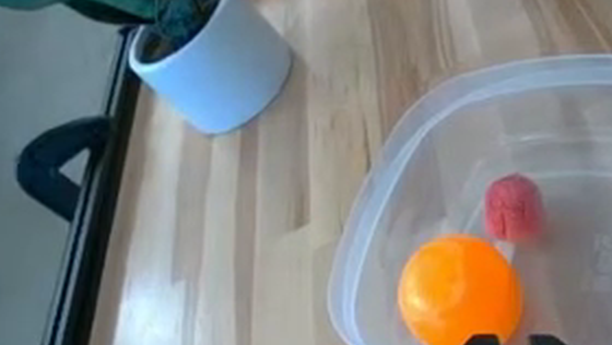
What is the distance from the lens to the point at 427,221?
0.376m

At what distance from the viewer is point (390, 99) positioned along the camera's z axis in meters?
0.463

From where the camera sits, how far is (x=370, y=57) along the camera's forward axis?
50.8cm

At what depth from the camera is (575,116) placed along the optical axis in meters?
0.357

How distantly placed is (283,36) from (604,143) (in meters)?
0.328

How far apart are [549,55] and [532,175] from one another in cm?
8.8

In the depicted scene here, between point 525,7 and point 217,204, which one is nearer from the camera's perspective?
point 525,7

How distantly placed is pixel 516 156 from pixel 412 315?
0.388 feet

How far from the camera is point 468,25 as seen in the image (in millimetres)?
462

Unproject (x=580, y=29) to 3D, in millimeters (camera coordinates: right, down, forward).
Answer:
(157, -83, 394)

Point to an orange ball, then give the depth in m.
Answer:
[460,293], 0.284 m

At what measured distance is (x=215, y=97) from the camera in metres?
0.537

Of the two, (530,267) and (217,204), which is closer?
(530,267)

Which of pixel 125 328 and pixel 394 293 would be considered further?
pixel 125 328

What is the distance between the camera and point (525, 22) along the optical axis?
16.88 inches

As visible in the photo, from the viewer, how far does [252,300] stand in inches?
16.70

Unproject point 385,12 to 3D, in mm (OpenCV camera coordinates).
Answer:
(60, -117, 532)

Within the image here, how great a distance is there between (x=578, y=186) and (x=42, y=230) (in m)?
2.643
